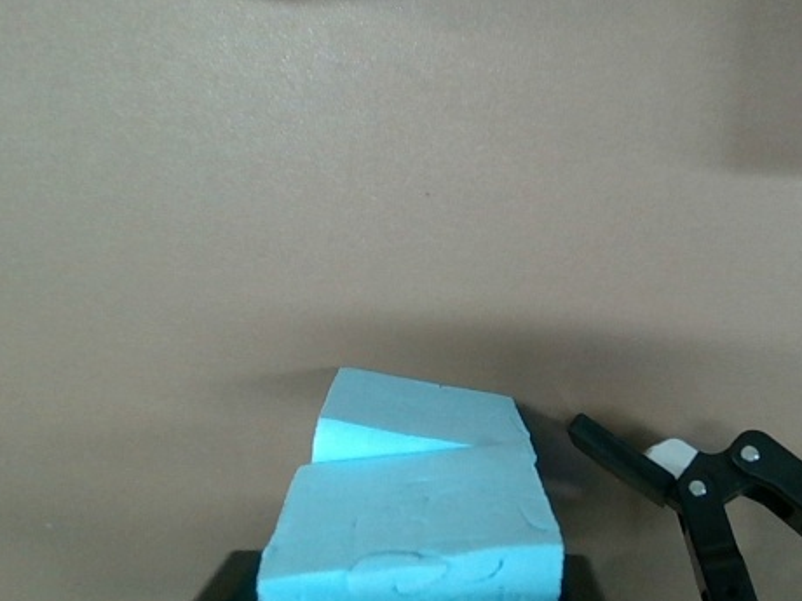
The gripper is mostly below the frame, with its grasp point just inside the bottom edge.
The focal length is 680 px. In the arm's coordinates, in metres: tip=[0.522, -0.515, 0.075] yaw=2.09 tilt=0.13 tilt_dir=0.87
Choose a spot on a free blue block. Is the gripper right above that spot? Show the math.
Free blue block: at (408, 586)
Spot straight below the gripper: (409, 583)
Error right in the image ≈ 0.001 m
Error up in the image ≈ 0.024 m
Image right, in the arm's axes = (cos(yaw), sin(yaw)) = (cos(2.09), sin(2.09)) = (-0.496, 0.868)
Image up, in the arm's axes = (-sin(yaw), cos(yaw)) = (-0.868, -0.496)
Move = error right × image right + error up × image up = 0.001 × (-0.496, 0.868) + 0.024 × (-0.868, -0.496) = (-0.021, -0.011) m
Goal = tip + move = (0.522, -0.515) + (-0.021, -0.011) = (0.501, -0.526) m
Length of the move = √((-0.021)² + (-0.011)²) = 0.024 m
Lined up (within 0.02 m)? 0.024 ≥ 0.02, so no
